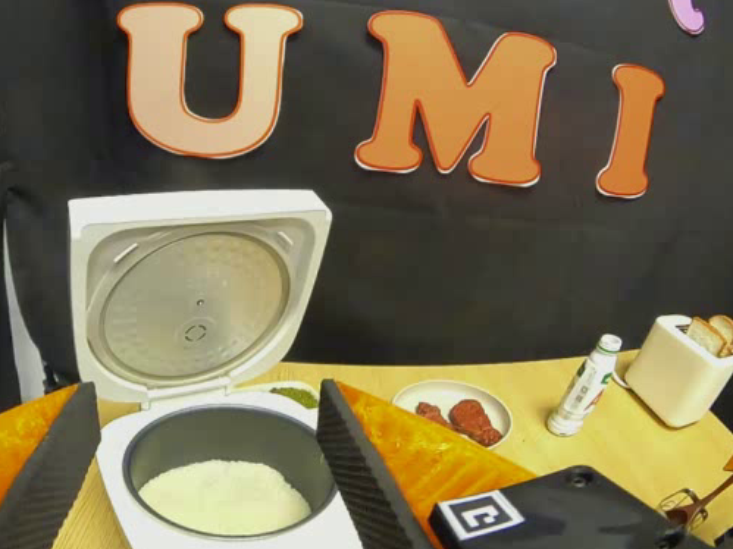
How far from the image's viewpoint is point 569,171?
80.5 centimetres

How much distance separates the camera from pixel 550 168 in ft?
2.614

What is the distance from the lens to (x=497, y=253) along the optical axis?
0.855 metres

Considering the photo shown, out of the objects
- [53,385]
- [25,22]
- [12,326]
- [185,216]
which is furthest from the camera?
[53,385]

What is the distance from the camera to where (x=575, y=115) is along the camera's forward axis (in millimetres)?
761

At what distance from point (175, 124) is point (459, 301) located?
0.627 m

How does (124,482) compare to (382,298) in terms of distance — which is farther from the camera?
(382,298)

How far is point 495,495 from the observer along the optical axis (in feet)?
0.302

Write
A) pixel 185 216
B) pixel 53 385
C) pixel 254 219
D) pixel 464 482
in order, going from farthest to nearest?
pixel 53 385 → pixel 254 219 → pixel 185 216 → pixel 464 482

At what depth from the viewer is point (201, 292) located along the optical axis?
1.189ft

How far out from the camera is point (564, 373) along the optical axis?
84.6 cm

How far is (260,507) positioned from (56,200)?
0.705m

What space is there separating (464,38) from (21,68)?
78.5 centimetres

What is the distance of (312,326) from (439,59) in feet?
1.891

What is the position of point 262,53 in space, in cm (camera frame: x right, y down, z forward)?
(-14.5, -38.8, 64.0)

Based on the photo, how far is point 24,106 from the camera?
24.22 inches

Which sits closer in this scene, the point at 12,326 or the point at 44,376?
the point at 12,326

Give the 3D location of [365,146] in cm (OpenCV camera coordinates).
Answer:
(0.4, -23.2, 73.5)

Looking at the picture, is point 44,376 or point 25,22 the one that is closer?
point 25,22

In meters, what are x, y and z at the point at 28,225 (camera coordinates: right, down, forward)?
(-0.648, -0.090, 0.733)

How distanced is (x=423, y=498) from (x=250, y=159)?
0.709m

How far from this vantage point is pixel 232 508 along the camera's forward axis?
18.14 inches

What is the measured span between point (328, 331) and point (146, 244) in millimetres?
607
